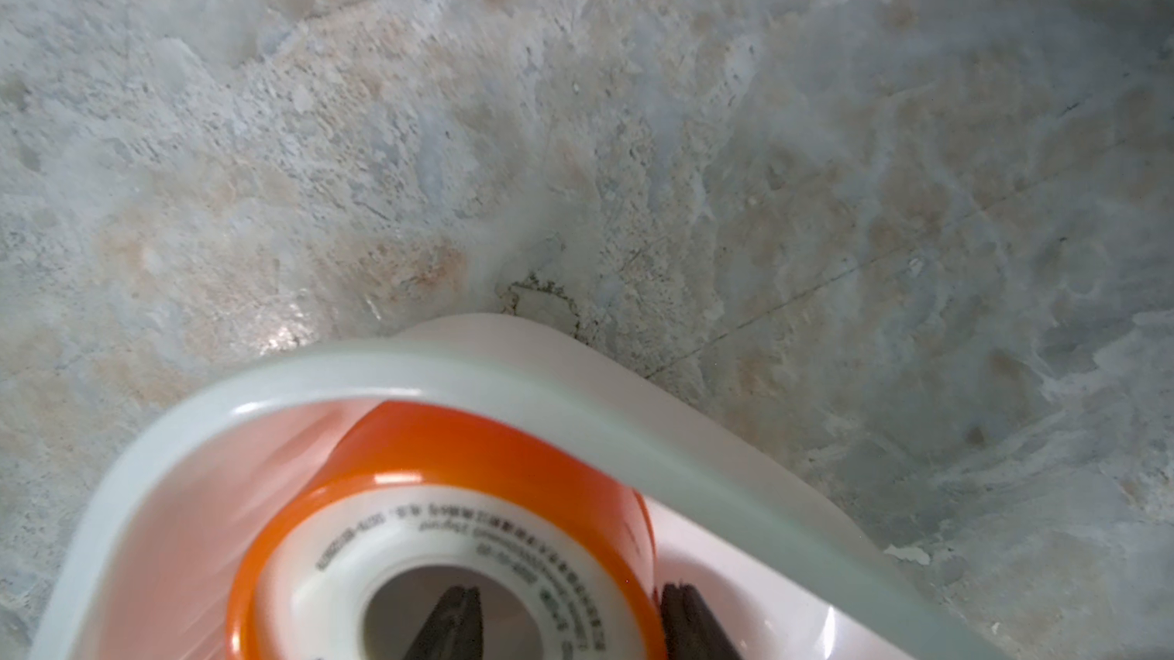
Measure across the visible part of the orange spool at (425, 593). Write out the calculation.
Real size ~ 6.3 cm
Opposite edges: (232, 590), (653, 598)
Size in the image = sqrt((653 - 232)**2 + (598 - 590)**2) = 421 px
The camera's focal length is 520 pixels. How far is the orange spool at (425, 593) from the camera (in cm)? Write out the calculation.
Depth = focal length * real size / size in the image = 520 * 6.3 / 421 = 7.8 cm
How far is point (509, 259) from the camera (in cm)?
12.2
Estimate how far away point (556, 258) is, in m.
0.12
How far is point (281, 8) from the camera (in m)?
0.11
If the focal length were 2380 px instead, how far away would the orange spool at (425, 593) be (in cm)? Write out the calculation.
Depth = focal length * real size / size in the image = 2380 * 6.3 / 421 = 35.6 cm
